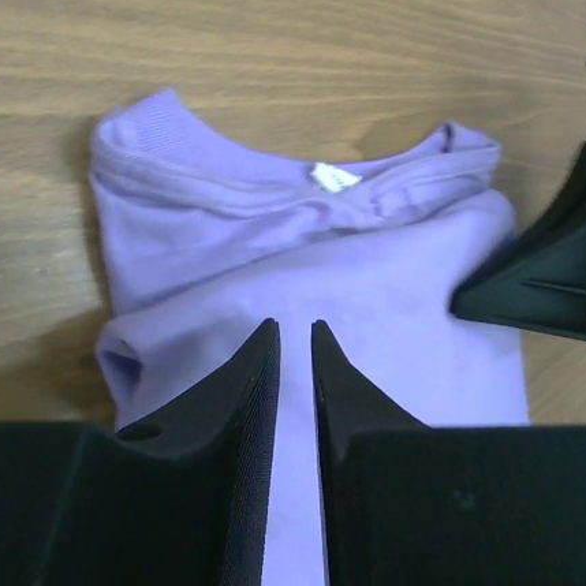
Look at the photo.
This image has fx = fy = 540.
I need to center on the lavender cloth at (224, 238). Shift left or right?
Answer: Left.
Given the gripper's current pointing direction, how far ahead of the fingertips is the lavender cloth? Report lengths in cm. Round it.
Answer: ~5 cm.
